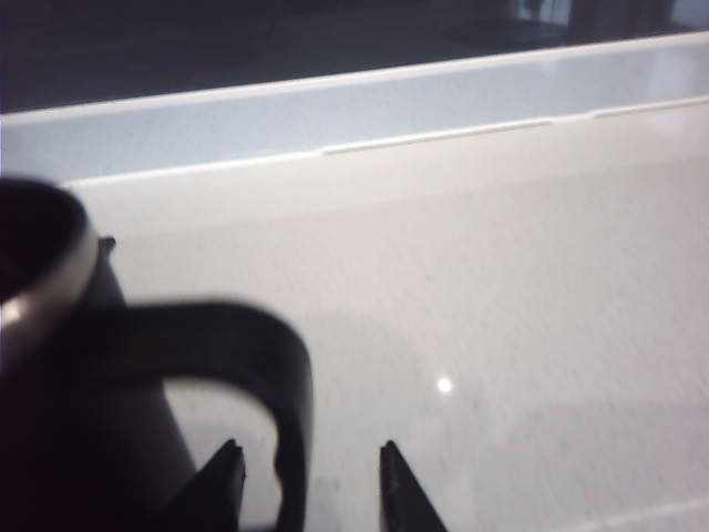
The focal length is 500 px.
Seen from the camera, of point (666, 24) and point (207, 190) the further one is point (666, 24).
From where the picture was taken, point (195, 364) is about 2.7 in away.
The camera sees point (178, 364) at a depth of 2.8 in.
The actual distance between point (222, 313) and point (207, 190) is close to 12.3 in.
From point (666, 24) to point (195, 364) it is 20.3 in.
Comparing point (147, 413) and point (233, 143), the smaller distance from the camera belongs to point (147, 413).
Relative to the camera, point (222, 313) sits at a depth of 3.1 in.
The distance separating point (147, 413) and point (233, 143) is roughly 13.6 in.
